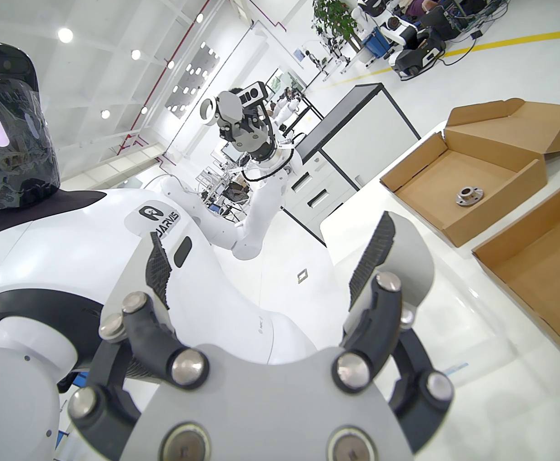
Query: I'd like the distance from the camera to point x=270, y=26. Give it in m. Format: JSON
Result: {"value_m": 4.096}
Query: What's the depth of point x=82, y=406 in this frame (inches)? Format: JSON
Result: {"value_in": 2.0}
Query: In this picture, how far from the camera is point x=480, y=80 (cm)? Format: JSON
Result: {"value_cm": 182.6}
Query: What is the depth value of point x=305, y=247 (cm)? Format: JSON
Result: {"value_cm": 240.1}
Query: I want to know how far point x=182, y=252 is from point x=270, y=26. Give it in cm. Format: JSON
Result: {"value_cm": 560.2}
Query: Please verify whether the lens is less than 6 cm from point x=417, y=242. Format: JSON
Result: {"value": false}
